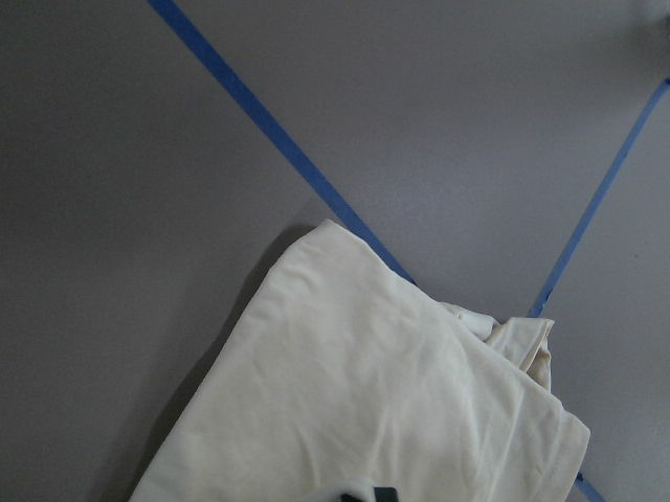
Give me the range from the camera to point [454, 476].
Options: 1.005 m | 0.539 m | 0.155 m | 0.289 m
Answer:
0.289 m
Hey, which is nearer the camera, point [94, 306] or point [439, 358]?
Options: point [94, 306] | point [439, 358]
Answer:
point [94, 306]
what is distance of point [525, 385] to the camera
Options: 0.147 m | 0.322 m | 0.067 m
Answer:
0.322 m
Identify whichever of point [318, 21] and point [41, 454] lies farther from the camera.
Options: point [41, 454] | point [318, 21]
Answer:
point [318, 21]
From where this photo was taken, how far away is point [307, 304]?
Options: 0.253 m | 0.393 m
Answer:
0.253 m
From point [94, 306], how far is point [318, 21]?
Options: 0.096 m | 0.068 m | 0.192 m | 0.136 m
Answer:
0.192 m
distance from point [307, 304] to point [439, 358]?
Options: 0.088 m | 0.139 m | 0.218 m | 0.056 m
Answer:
0.088 m
